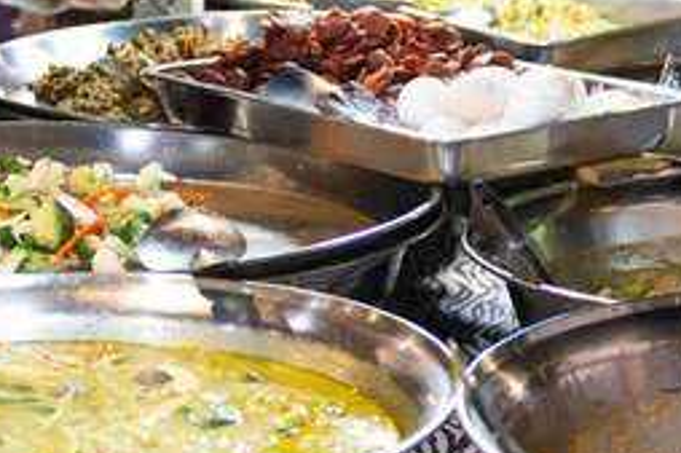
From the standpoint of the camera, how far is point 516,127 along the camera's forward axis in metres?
1.96

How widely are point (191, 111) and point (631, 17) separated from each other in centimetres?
111

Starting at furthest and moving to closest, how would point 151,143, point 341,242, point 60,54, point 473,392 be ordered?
point 60,54 > point 151,143 > point 341,242 > point 473,392

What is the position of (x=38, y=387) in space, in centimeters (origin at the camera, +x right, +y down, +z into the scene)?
(-26, 14, 151)

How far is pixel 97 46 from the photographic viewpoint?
2895 mm

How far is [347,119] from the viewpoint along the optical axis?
2053mm

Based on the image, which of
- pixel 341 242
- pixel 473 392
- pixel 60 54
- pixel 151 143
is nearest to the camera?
pixel 473 392

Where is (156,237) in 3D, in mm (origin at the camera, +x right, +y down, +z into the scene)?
(-198, 12, 1904)

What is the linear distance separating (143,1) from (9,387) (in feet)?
5.65

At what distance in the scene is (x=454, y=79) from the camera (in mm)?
2197

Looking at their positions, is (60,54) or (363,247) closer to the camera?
(363,247)

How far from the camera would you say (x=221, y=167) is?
2.28 meters

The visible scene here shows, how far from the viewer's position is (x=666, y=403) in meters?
1.50

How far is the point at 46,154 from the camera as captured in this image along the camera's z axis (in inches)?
90.3

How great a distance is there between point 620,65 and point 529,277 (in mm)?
954

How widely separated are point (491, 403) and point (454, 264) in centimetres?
99

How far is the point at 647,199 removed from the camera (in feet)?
6.66

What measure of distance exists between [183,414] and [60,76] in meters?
1.26

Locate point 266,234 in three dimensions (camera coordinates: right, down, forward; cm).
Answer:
(-9, 1, 207)

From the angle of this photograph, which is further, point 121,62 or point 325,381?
point 121,62

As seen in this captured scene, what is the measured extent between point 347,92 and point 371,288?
1.19ft

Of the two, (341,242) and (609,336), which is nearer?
(609,336)

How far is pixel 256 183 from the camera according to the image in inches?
89.1
